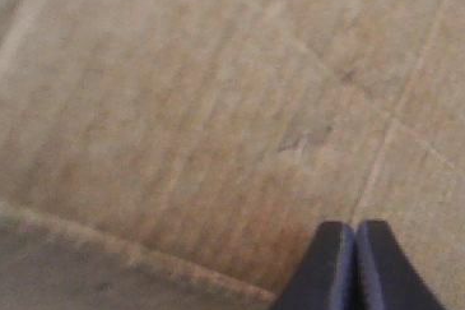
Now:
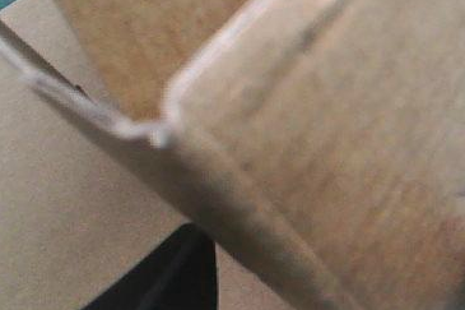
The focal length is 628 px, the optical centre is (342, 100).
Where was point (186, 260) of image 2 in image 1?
on the gripper
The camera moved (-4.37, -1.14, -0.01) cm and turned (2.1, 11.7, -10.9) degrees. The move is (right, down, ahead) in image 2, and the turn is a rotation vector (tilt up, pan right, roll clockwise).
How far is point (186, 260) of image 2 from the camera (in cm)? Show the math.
In image 1: it moves with the camera, so can't triangulate
Depth by eye ≈ 10.2 cm
